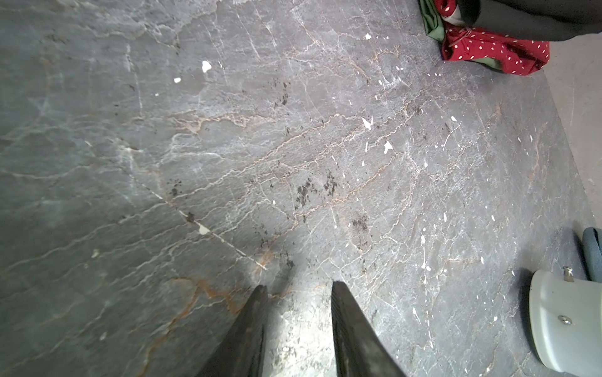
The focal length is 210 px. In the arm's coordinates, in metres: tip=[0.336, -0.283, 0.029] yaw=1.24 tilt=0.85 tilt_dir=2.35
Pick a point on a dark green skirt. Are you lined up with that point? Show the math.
Dark green skirt: at (432, 23)
Spot straight below the gripper: (300, 299)
Gap right in the picture ~ 0.154 m
Gap up in the picture ~ 0.231 m
Picture right, in the arm's axes = (cos(yaw), sin(yaw)) = (cos(1.24), sin(1.24)) = (0.325, 0.946)
Picture up, in the arm's axes = (-sin(yaw), cos(yaw)) = (-0.946, 0.325)
Move = gap right * picture right + gap up * picture up = 0.154 * (0.325, 0.946) + 0.231 * (-0.946, 0.325) = (-0.168, 0.221) m
Target = tip + move = (0.336, -0.283) + (-0.168, 0.221) = (0.168, -0.062) m
Length of the move = sqrt((-0.168)**2 + 0.221**2) = 0.278 m
Lined up (within 0.02 m)? 0.278 >= 0.02, so no
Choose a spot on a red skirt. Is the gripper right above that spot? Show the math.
Red skirt: at (488, 48)
Spot straight below the gripper: (300, 299)
Gap right in the picture ~ 0.223 m
Gap up in the picture ~ 0.215 m
Picture right, in the arm's axes = (cos(yaw), sin(yaw)) = (cos(1.24), sin(1.24)) = (0.325, 0.946)
Picture up, in the arm's axes = (-sin(yaw), cos(yaw)) = (-0.946, 0.325)
Move = gap right * picture right + gap up * picture up = 0.223 * (0.325, 0.946) + 0.215 * (-0.946, 0.325) = (-0.131, 0.281) m
Target = tip + move = (0.336, -0.283) + (-0.131, 0.281) = (0.205, -0.002) m
Length of the move = sqrt((-0.131)**2 + 0.281**2) = 0.310 m
Lined up (within 0.02 m)? 0.310 >= 0.02, so no
